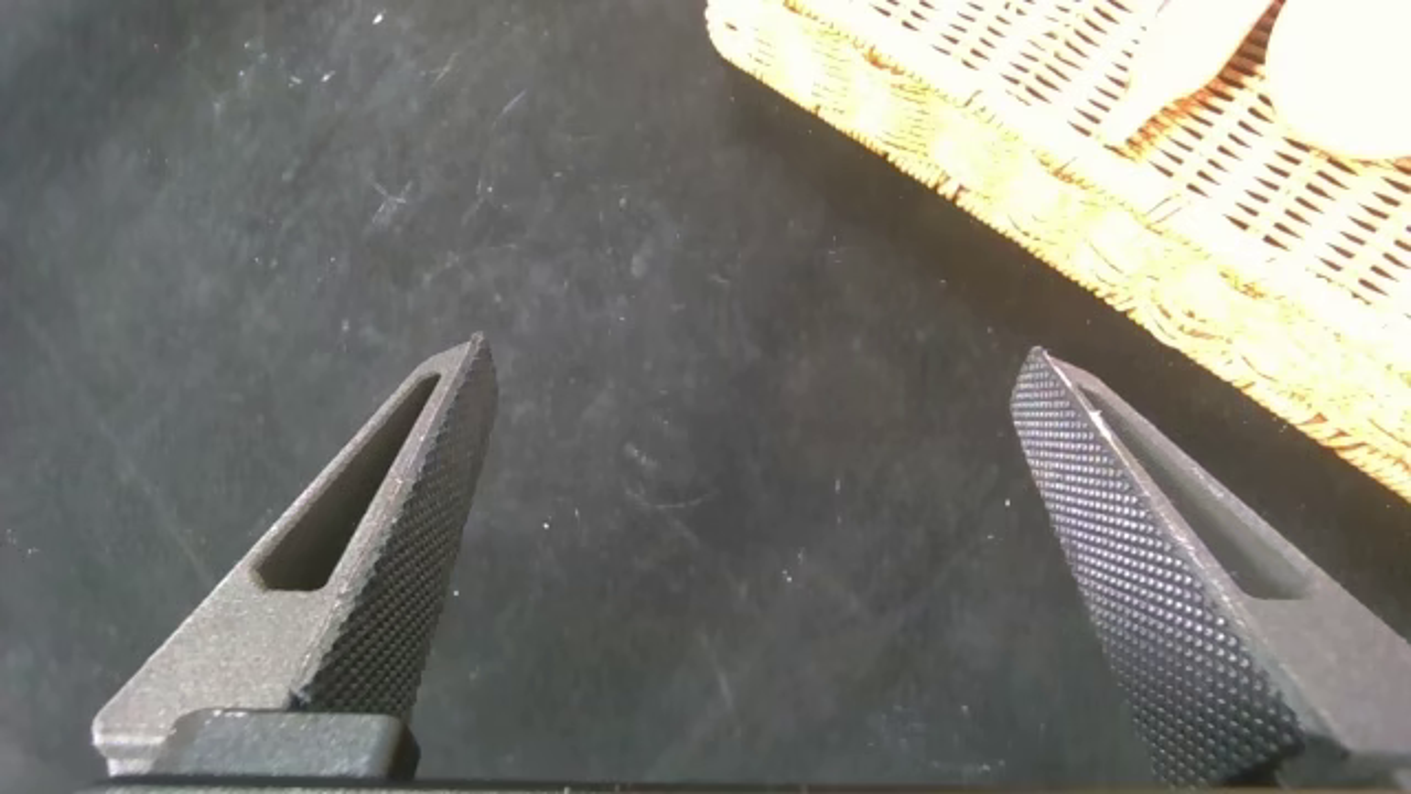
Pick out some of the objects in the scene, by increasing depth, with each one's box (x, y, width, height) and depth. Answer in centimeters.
- yellow wicker basket: [708, 0, 703, 501], 16.6 cm
- white round object: [1265, 0, 146, 159], 20.8 cm

